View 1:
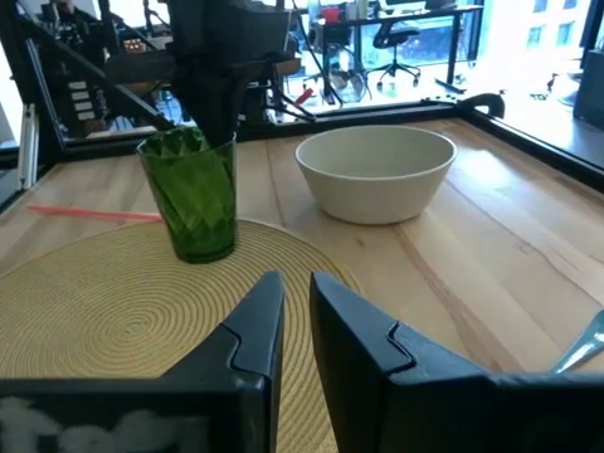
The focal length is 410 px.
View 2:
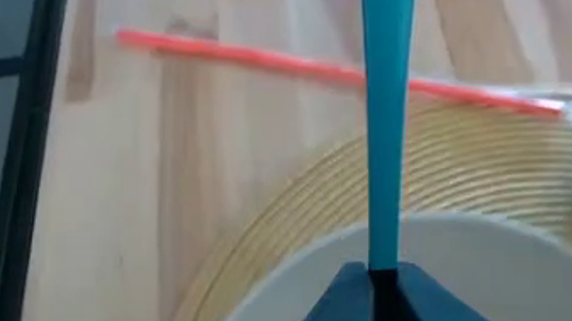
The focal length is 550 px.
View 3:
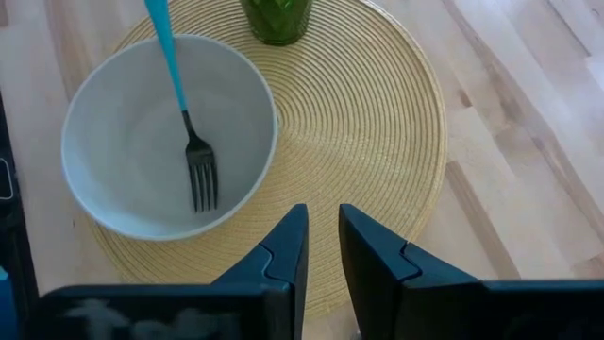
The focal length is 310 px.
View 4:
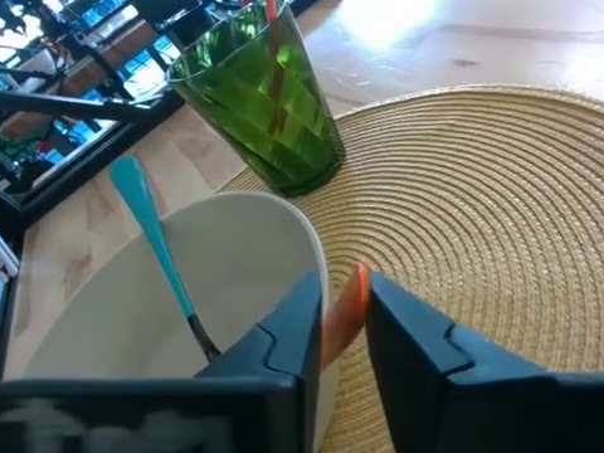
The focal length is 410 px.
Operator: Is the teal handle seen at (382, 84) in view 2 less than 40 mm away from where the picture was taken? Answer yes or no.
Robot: No.
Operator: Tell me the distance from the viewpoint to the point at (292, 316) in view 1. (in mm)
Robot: Looking through the camera, the point at (292, 316) in view 1 is about 319 mm away.
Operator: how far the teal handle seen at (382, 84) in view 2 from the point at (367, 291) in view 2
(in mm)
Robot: Straight-line distance, the teal handle seen at (382, 84) in view 2 to the point at (367, 291) in view 2: 33 mm.
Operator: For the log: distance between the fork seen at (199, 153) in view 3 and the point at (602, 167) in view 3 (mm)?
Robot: Going straight from the fork seen at (199, 153) in view 3 to the point at (602, 167) in view 3 covers 392 mm.
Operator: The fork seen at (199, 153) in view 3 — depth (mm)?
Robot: The scene depth at the fork seen at (199, 153) in view 3 is 294 mm.
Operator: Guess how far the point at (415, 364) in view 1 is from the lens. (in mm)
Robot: The range from the camera to the point at (415, 364) in view 1 is 63 mm.
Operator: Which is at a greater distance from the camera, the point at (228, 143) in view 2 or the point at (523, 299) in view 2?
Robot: For the point at (228, 143) in view 2 versus the point at (523, 299) in view 2, the deeper object is the point at (228, 143) in view 2.
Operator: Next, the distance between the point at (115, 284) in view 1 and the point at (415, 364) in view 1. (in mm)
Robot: Measured in 3D, the distance from the point at (115, 284) in view 1 to the point at (415, 364) in view 1 is 356 mm.
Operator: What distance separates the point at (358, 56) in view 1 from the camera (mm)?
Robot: From where the picture was taken, the point at (358, 56) in view 1 is about 3737 mm away.
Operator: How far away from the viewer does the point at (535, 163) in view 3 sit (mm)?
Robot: The estimated depth of the point at (535, 163) in view 3 from the camera is 299 mm.
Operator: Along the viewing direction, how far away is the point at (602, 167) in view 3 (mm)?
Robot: Along the camera's viewing axis, the point at (602, 167) in view 3 is 298 mm out.
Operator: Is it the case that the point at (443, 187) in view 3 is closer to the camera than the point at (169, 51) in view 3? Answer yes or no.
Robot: No.
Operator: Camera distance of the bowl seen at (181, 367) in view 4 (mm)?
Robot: Seen from the camera, the bowl seen at (181, 367) in view 4 lies at a depth of 244 mm.
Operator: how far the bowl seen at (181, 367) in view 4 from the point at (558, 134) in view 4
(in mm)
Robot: The vector from the bowl seen at (181, 367) in view 4 to the point at (558, 134) in view 4 has a length of 252 mm.
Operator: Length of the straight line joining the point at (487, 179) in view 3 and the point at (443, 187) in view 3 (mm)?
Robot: The point at (487, 179) in view 3 and the point at (443, 187) in view 3 are 45 mm apart.
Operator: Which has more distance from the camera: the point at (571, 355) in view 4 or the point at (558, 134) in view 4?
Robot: Measured from the camera, the farther of the point at (558, 134) in view 4 and the point at (571, 355) in view 4 is the point at (558, 134) in view 4.
